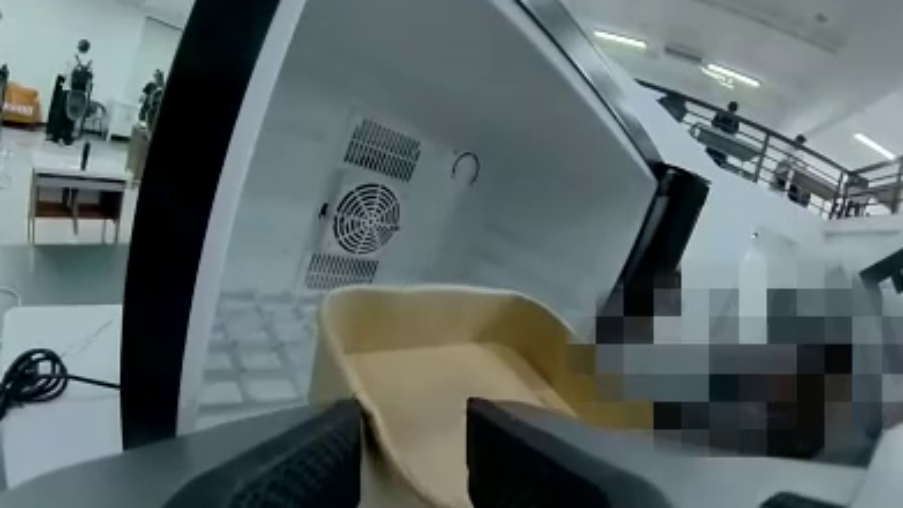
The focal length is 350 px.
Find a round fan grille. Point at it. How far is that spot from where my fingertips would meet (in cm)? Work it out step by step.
Where the fingertips would meet: at (436, 387), depth ≈ 11.0 cm
Round fan grille: at (366, 218), depth ≈ 36.4 cm
Forward = object depth - fingertip depth = 36.4 - 11.0 = 25.4 cm
Right of the fingertips ≈ -5.8 cm
Down from the fingertips ≈ -6.3 cm
Straight-line distance = √(forward² + right² + down²) = √(25.4² + (-5.8)² + (-6.3)²) = 26.8 cm
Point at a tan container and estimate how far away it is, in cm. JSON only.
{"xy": [416, 349], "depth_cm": 16.3}
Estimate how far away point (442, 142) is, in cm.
40.2
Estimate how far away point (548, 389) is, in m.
0.170
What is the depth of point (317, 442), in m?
0.074
